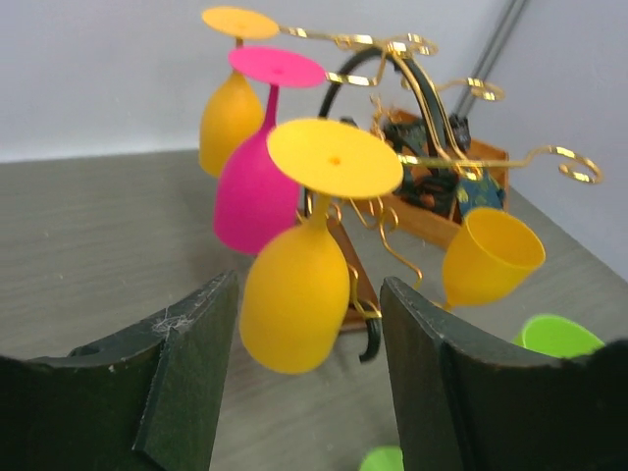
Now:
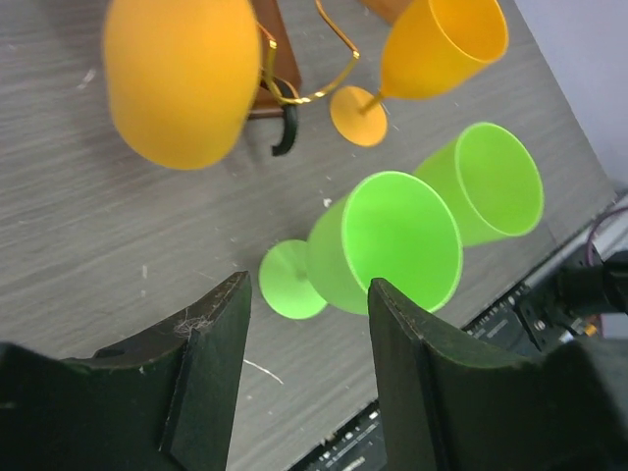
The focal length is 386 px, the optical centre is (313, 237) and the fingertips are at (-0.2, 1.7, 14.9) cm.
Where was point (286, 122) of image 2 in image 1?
[369, 334]
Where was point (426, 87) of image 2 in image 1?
[485, 293]
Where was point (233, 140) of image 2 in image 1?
[327, 349]
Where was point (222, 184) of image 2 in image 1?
[317, 393]
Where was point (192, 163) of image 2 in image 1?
[295, 367]
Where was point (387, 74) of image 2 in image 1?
[449, 287]
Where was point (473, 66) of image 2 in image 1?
[521, 272]
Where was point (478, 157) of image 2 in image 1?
[543, 346]
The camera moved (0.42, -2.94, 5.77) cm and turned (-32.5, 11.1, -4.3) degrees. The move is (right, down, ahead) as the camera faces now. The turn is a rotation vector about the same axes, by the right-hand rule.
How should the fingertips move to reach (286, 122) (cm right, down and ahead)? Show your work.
In image 1: (369, 334)
Lens distortion: small, but there's too little parallax to triangulate reliably
Depth by eye ≈ 30.2 cm
Right of the camera = (x - centre x) * depth / focal length = (286 - 313) * 30.2 / 386 = -2.1 cm
Down from the camera = (y - centre y) * depth / focal length = (122 - 237) * 30.2 / 386 = -9.0 cm
From the fingertips = (right, down, depth) - fingertips = (-2.1, -9.0, 30.2) - (-0.2, 1.7, 14.9) = (-1.9, -10.7, 15.3) cm
Between the fingers? no
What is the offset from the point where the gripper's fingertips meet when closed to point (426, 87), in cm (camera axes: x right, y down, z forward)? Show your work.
In image 1: (485, 293)
Lens distortion: small
Without the rotation = (485, 293) rotated by (32.5, -11.1, 4.3) degrees = (413, 77)
Parallax in x = 413 - 426 = -13 px
Pixels from centre = 413 - 313 = 100 px
Depth = (focal length * move right - pixels from centre * move ahead) / parallax = (386 * 0.42 - 100 * 5.77) / (-13) = (162.12 - 577) / (-13) = -414.88 / (-13) = 31.9 cm
Right of the camera = (x - centre x) * depth / focal length = (426 - 313) * 31.9 / 386 = 9.3 cm
Down from the camera = (y - centre y) * depth / focal length = (87 - 237) * 31.9 / 386 = -12.4 cm
From the fingertips = (right, down, depth) - fingertips = (9.3, -12.4, 31.9) - (-0.2, 1.7, 14.9) = (9.5, -14.1, 17.0) cm
Between the fingers? no
